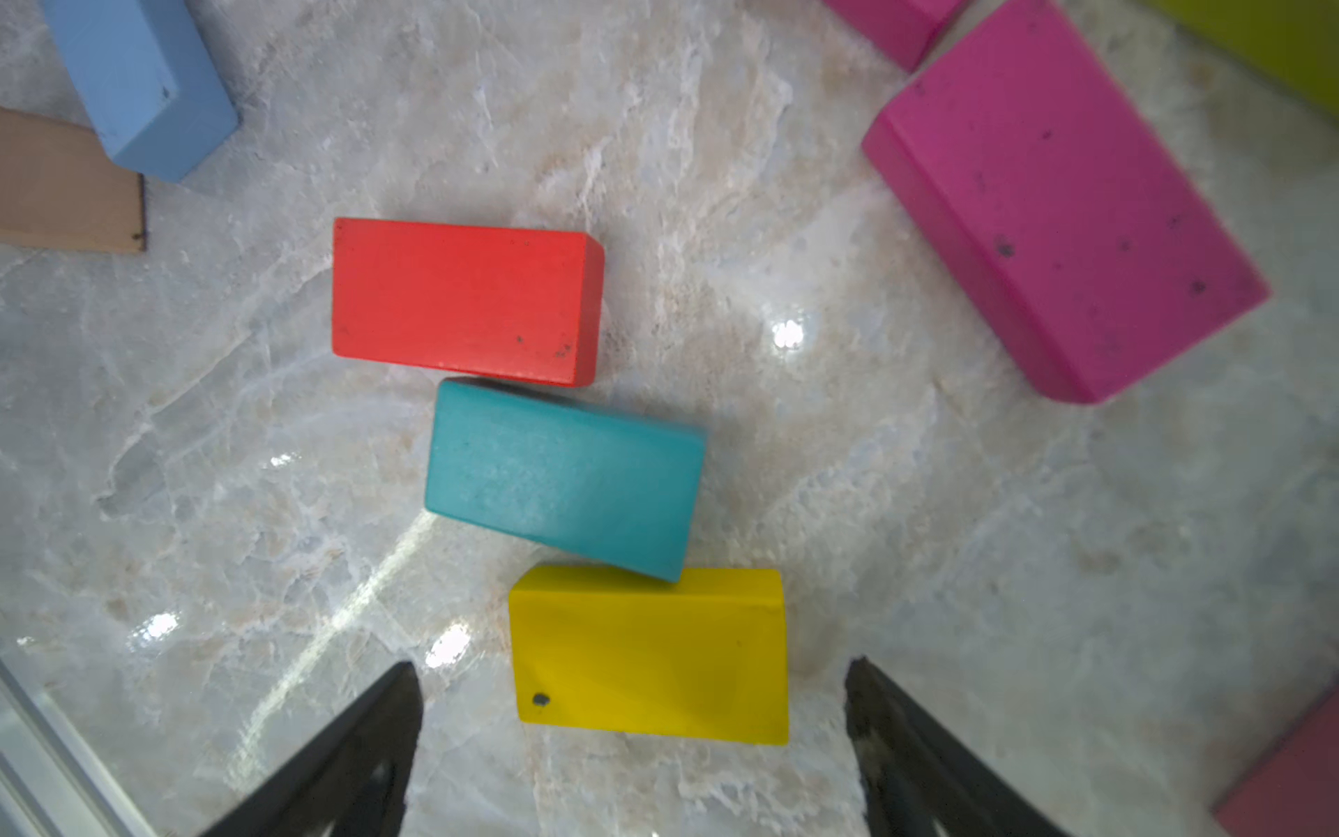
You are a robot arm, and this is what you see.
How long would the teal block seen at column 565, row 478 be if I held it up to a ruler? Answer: Around 2.4 in, longest side.
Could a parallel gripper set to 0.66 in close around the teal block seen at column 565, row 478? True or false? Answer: False
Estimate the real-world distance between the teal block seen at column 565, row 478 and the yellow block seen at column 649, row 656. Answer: Best guess: 1.6 in.
